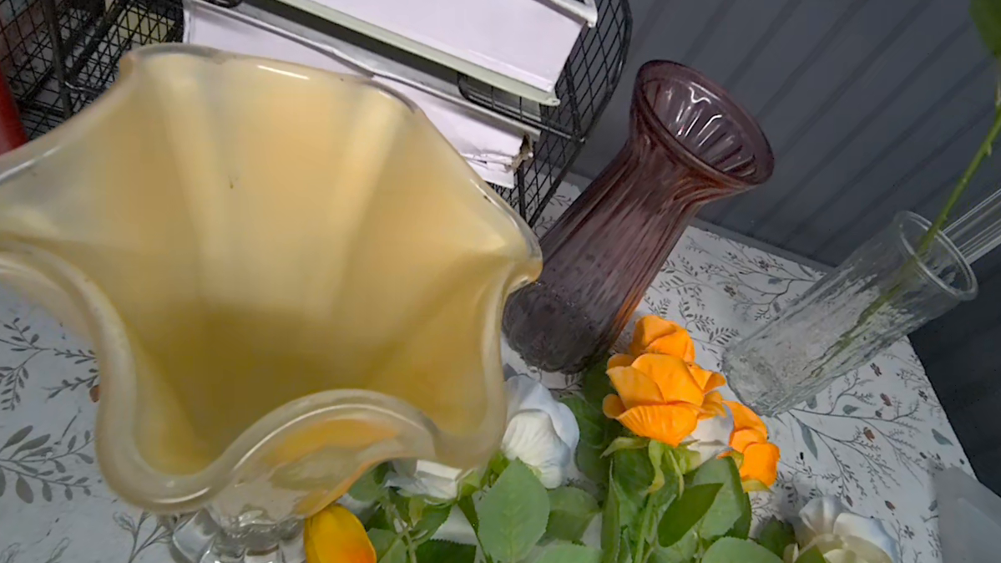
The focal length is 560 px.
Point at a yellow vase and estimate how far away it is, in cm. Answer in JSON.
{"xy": [249, 223], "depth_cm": 20.9}
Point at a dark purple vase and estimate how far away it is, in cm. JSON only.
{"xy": [694, 157], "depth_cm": 30.2}
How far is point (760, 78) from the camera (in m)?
0.575
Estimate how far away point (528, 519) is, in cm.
31.9
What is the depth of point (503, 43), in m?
0.249
